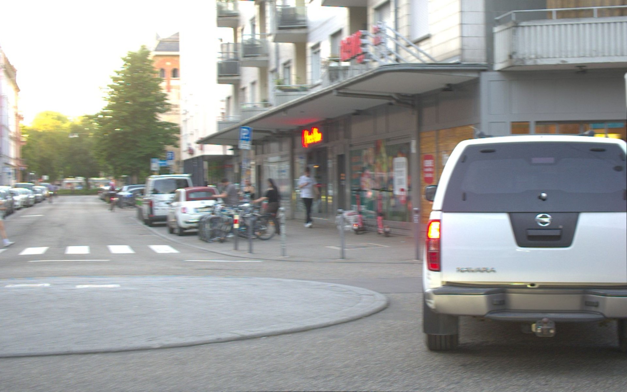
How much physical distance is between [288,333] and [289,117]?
2643 centimetres

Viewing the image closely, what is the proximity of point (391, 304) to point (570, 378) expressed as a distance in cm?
423

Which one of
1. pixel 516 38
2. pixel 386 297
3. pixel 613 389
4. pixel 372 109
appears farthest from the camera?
pixel 372 109

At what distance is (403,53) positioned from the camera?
24266mm

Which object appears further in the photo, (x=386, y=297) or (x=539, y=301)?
(x=386, y=297)

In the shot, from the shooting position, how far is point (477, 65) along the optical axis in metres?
22.3

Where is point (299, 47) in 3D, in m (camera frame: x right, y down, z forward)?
(-0.43, -5.16, 40.10)

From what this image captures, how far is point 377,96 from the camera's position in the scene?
2636 centimetres

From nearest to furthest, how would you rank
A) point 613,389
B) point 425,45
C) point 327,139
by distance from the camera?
point 613,389, point 425,45, point 327,139

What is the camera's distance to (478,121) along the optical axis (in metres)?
23.1

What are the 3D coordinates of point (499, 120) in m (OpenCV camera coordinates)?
(3.75, -1.42, 22.31)

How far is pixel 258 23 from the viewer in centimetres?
4934

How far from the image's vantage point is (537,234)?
26.2 ft

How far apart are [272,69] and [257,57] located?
2.28m

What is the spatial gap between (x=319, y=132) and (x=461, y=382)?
100ft

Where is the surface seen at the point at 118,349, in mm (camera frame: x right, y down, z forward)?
(-1609, 1298, 9324)

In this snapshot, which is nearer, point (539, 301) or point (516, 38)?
point (539, 301)

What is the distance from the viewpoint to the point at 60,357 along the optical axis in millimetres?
9093

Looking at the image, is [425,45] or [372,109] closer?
[425,45]

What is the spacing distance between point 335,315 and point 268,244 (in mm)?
15599

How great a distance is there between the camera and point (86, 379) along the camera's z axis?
26.6ft

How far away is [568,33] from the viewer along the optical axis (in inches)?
835

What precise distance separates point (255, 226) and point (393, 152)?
4.10 m
